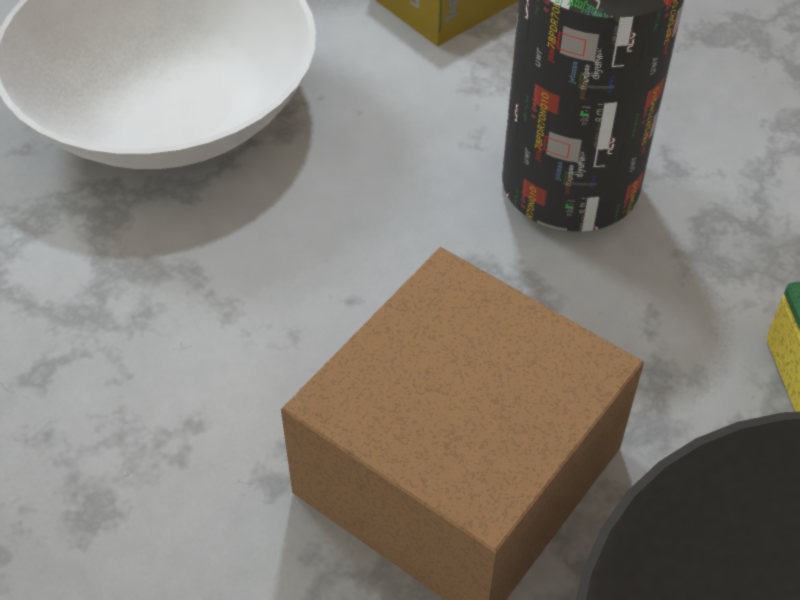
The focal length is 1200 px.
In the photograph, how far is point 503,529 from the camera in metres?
0.386

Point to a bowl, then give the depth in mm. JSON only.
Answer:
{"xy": [152, 74], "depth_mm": 607}

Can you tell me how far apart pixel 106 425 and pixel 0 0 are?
0.947 ft

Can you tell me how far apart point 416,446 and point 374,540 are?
0.054m

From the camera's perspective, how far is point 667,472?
1.326ft

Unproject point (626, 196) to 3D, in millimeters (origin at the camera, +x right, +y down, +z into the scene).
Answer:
(100, -46, 531)

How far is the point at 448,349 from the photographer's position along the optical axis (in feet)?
1.413

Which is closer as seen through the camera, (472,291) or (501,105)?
(472,291)

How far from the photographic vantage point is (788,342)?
0.483 meters

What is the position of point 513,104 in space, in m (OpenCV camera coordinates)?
(0.048, -0.083, 0.512)

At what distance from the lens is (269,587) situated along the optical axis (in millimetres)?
438

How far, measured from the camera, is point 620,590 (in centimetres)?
40.0

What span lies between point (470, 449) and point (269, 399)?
11.5 centimetres

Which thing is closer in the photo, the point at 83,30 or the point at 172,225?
the point at 172,225

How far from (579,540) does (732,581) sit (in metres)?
0.057

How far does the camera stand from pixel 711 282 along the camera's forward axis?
0.528 meters

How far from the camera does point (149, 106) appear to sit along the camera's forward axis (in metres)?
0.592

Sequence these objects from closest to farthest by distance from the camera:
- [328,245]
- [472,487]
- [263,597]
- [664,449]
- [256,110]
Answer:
1. [472,487]
2. [263,597]
3. [664,449]
4. [328,245]
5. [256,110]
